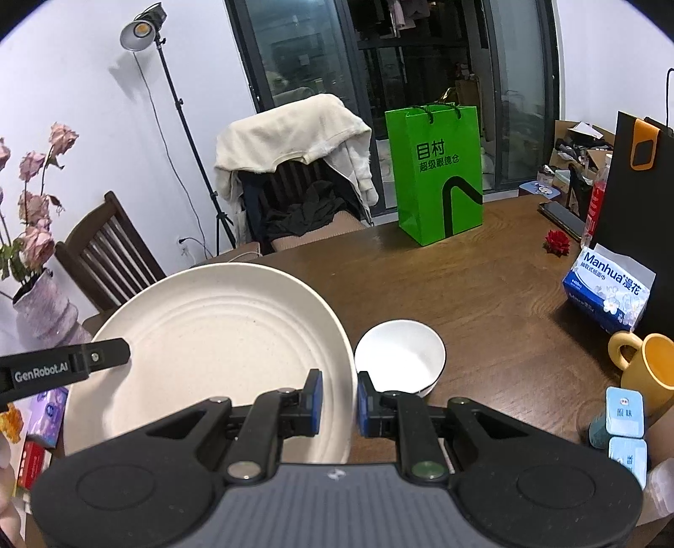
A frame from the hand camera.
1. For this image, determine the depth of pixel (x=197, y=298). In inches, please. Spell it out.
Eight inches
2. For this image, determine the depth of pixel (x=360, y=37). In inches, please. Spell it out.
Ninety-six inches
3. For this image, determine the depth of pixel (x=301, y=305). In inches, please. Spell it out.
Seven inches
